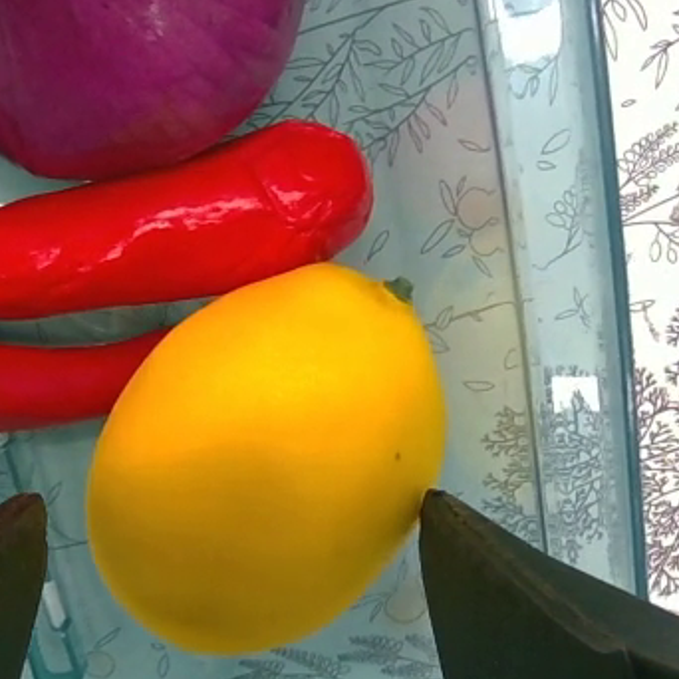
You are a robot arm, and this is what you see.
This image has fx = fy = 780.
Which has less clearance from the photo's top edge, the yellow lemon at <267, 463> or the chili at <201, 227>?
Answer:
the chili
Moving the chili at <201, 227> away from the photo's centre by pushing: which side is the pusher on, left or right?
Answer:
right
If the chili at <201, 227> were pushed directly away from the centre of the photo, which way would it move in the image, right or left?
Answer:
left
